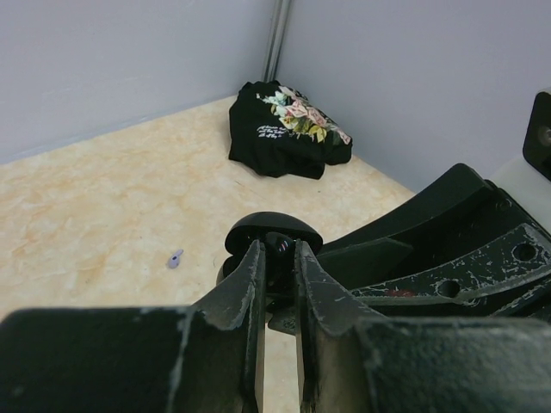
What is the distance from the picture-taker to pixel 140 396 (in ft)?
0.096

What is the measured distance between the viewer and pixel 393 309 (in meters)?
0.145

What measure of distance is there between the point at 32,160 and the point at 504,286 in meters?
0.625

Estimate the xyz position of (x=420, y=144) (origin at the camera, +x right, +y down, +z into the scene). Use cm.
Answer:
(28.7, -12.7, 68.3)

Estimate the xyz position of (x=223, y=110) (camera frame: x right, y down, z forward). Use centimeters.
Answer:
(-12.7, -21.6, 75.4)

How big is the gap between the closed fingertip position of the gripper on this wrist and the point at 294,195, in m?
0.451

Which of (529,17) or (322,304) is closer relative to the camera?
(322,304)

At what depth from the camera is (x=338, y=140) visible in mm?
665

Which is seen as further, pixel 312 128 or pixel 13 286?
pixel 312 128

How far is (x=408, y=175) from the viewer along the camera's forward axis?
2.313 feet

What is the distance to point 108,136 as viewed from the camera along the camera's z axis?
603 mm

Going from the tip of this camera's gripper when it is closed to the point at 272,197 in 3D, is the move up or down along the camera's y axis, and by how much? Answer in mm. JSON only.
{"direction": "up", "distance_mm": 36}

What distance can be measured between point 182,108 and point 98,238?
0.376 metres

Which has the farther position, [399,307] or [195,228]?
[195,228]

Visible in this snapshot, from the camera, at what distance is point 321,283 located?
97 millimetres

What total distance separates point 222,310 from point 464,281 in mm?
111

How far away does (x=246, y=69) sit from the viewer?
2.644ft

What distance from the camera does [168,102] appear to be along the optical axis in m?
0.692

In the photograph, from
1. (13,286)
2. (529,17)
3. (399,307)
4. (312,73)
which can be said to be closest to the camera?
(399,307)

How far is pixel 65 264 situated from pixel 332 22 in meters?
0.658

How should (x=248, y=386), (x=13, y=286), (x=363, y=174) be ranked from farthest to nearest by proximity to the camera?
(x=363, y=174), (x=13, y=286), (x=248, y=386)

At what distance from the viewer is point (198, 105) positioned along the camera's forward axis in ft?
2.452

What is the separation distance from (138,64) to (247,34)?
0.268 metres

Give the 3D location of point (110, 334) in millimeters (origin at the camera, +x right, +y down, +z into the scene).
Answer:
(-17, 12, 33)

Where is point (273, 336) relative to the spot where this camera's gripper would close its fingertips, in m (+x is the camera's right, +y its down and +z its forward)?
(-0.009, 0.137, 0.254)

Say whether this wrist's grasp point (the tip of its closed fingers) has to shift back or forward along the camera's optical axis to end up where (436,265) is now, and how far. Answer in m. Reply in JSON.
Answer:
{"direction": "forward", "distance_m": 0.027}

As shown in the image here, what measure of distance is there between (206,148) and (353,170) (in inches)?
11.74
